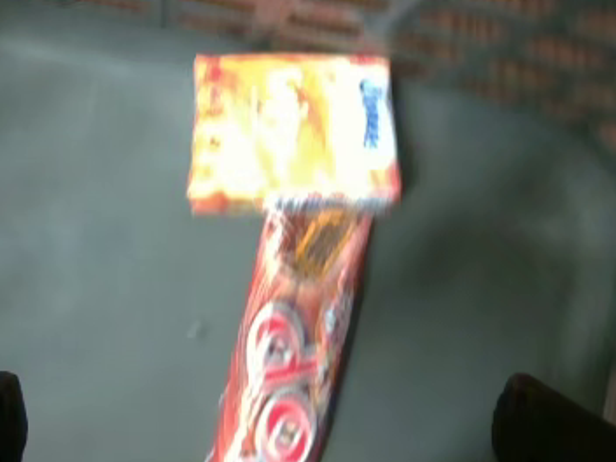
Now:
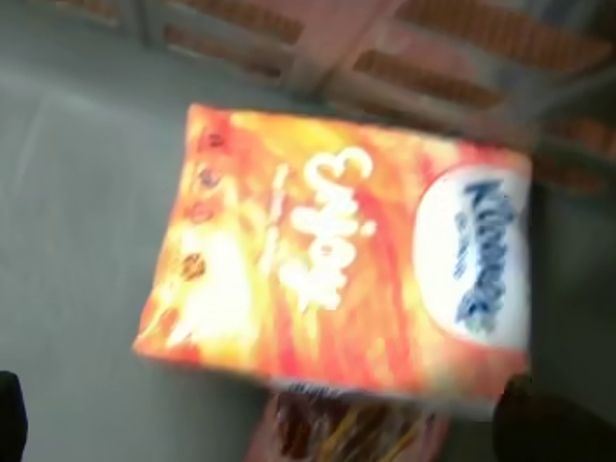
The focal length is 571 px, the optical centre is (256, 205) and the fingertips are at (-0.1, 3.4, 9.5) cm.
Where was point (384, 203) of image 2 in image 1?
[310, 98]
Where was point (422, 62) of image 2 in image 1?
[323, 13]
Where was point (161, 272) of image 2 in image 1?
[196, 149]
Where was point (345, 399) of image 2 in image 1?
[306, 211]
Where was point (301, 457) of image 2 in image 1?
[291, 249]
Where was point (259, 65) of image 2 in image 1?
[232, 29]
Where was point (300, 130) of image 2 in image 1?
[260, 62]
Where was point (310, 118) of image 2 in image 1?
[264, 54]
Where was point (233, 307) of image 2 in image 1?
[239, 160]
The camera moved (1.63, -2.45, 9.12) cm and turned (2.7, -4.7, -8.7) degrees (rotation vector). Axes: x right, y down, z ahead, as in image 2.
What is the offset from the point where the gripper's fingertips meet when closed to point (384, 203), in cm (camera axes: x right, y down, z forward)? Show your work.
Same point in image 1: (310, 98)
Lens distortion: small
With the camera's turn undone = (310, 98) rotated by (-2.7, 4.7, 8.7) degrees = (371, 137)
Disparity in y = 137 − 203 = -66 px
Pixels from centre = 137 − 205 = -68 px
Depth = (focal length × move down − pixels from centre × move ahead) ÷ disparity = (571 × (-2.45) − (-68) × 9.12) ÷ (-66) = (-1398.95 − (-620.16)) ÷ (-66) = -778.79 ÷ (-66) = 11.8 cm
Right of the camera = (x − centre x) × depth ÷ focal length = (384 − 256) × 11.8 ÷ 571 = 2.6 cm
Down from the camera = (y − centre y) × depth ÷ focal length = (203 − 205) × 11.8 ÷ 571 = 0.0 cm
From the fingertips = (right, down, depth) − fingertips = (2.6, 0.0, 11.8) − (-0.1, 3.4, 9.5) = (2.7, -3.4, 2.3) cm
Would the fingertips close on that exact spot? no
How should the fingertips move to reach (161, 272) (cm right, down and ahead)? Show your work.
Same point in image 1: (196, 149)
Lens distortion: small
With the camera's turn undone = (196, 149) rotated by (-2.7, 4.7, 8.7) degrees = (250, 171)
Disparity in y = 171 − 272 = -101 px
Pixels from centre = 171 − 205 = -34 px
Depth = (focal length × move down − pixels from centre × move ahead) ÷ disparity = (571 × (-2.45) − (-34) × 9.12) ÷ (-101) = (-1398.95 − (-310.08)) ÷ (-101) = -1088.87 ÷ (-101) = 10.8 cm
Right of the camera = (x − centre x) × depth ÷ focal length = (161 − 256) × 10.8 ÷ 571 = -1.8 cm
Down from the camera = (y − centre y) × depth ÷ focal length = (272 − 205) × 10.8 ÷ 571 = 1.3 cm
From the fingertips = (right, down, depth) − fingertips = (-1.8, 1.3, 10.8) − (-0.1, 3.4, 9.5) = (-1.7, -2.1, 1.3) cm
Would the fingertips close on that exact spot? no
